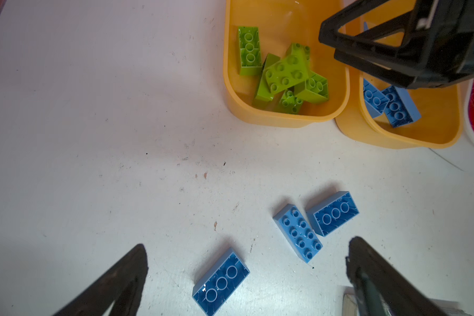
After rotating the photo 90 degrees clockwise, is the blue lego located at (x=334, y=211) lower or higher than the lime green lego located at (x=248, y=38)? lower
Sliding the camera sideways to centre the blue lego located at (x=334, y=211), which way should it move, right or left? right
